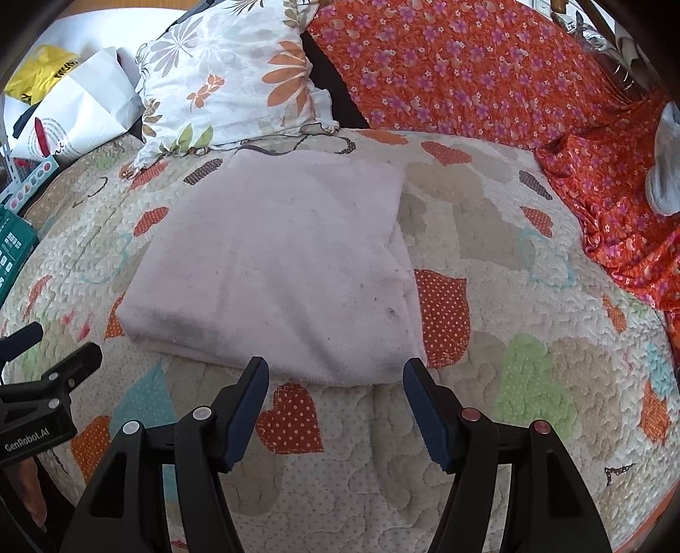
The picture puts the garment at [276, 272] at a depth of 17.2 cm.
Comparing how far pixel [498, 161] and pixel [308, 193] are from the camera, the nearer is pixel [308, 193].
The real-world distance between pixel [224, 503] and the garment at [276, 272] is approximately 14.5 cm.
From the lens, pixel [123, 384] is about 14.9 cm away.
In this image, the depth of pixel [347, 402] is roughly 15.2 cm.
